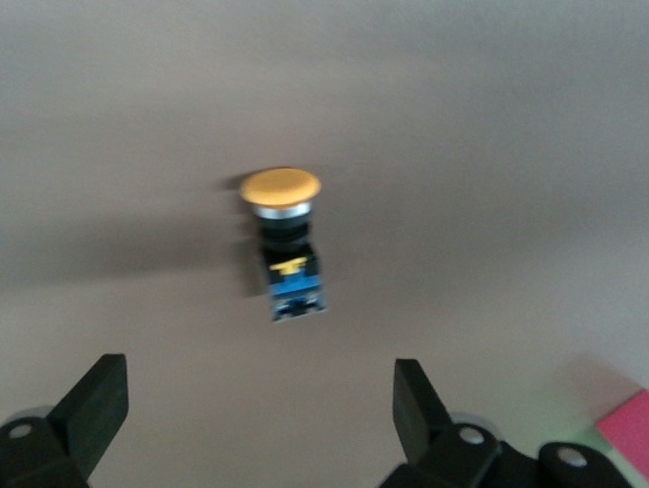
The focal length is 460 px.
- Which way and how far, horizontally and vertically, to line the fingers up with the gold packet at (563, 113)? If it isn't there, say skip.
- skip
